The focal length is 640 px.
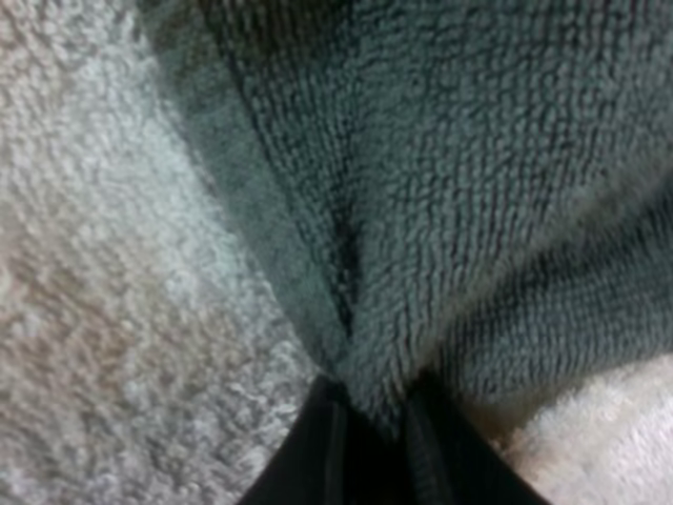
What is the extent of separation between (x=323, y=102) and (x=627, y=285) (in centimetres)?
6.4

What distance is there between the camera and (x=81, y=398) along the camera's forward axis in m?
0.094

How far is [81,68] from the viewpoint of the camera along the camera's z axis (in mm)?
85

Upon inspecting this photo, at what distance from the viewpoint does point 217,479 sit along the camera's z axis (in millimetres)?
105

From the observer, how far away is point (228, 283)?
99 mm

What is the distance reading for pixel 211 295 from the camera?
98 mm

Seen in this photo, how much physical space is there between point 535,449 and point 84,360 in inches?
3.29

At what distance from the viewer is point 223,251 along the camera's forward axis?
98mm

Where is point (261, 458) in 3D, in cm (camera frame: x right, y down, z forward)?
(-1.5, 3.2, 10.6)

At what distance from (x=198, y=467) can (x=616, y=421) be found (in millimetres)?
81

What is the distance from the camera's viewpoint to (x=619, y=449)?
0.130 meters

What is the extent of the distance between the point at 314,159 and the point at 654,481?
98 millimetres

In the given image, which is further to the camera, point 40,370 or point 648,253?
point 648,253

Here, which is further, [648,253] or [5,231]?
[648,253]

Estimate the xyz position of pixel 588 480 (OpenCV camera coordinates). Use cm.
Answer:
(4.8, 4.4, 13.0)

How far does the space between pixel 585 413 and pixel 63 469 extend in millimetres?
93

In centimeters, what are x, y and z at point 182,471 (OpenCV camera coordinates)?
(-2.7, 3.3, 10.2)

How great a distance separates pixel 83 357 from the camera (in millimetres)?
93

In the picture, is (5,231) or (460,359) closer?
(5,231)

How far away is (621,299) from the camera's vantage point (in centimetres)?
11.6
